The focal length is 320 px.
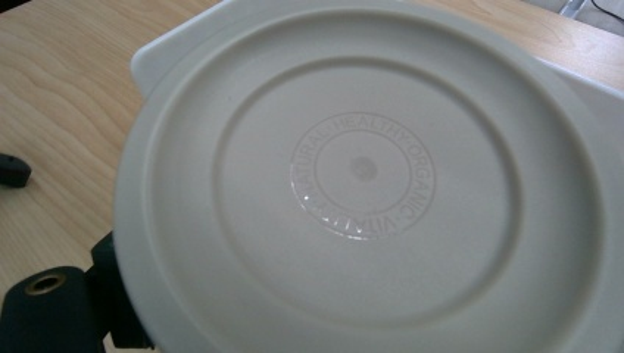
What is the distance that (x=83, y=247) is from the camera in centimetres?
19.1

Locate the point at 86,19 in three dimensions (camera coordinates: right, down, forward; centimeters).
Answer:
(-22.0, -15.3, 30.9)

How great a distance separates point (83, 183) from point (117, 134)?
4.3 cm

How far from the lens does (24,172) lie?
0.664 feet

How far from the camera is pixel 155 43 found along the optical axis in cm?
15.0

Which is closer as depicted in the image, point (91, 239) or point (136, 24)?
point (91, 239)

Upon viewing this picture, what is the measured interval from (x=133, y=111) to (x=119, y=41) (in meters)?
0.092

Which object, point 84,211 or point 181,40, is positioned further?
point 84,211

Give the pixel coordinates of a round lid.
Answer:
(361, 184)

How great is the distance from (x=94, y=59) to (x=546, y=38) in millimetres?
421

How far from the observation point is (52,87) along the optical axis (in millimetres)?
260

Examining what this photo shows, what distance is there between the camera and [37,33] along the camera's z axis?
29.7 cm

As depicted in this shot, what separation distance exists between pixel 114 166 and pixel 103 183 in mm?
14

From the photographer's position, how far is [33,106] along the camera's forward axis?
249 mm

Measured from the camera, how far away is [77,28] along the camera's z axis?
0.302 meters

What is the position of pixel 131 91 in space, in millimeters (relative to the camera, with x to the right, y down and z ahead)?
(-147, -69, 259)

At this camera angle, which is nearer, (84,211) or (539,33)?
(84,211)

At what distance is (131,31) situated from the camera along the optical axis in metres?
0.301
